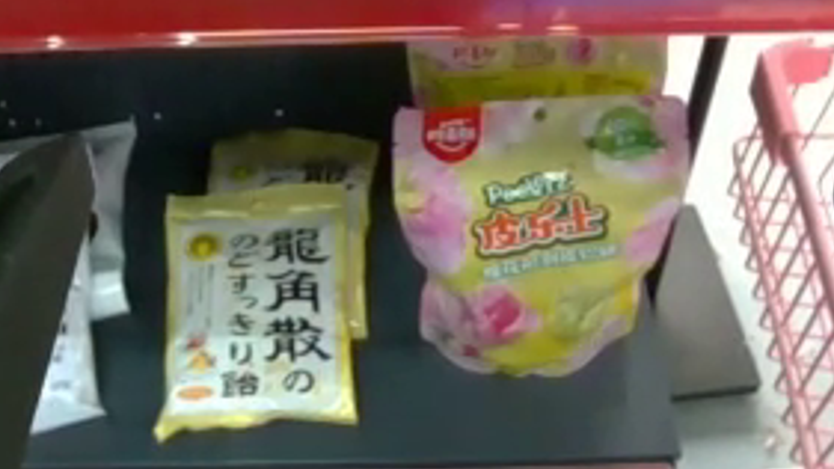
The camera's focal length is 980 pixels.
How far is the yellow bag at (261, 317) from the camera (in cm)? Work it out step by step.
True size ≈ 17.9 cm
Edges: (257, 427), (268, 186)
Size in pixels = sqrt((268 - 257)^2 + (427 - 186)^2) = 241 px
Depth = focal length * true size / size in pixels = 980 * 17.9 / 241 = 72.8 cm
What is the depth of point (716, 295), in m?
1.305
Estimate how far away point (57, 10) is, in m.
0.309
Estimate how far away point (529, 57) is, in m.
0.643
